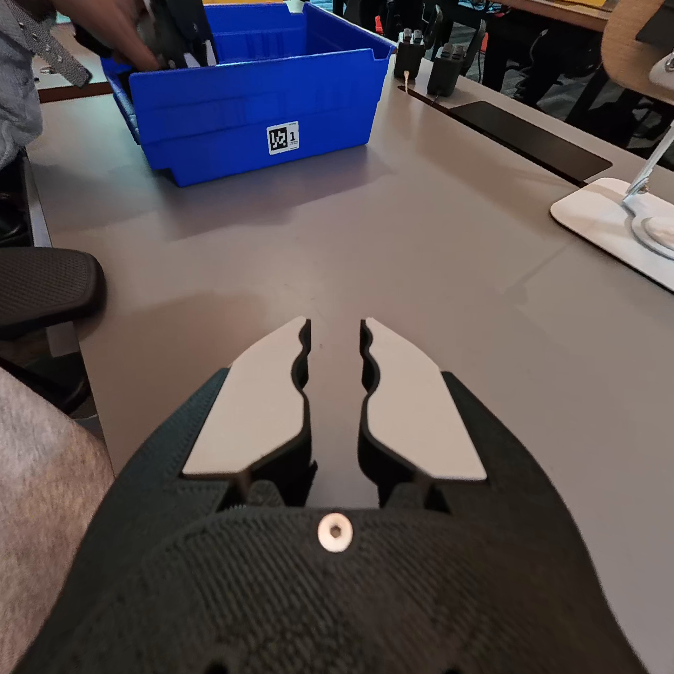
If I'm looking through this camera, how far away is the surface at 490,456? about 69 mm
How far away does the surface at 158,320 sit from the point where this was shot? about 228 mm
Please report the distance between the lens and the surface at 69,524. about 162 mm
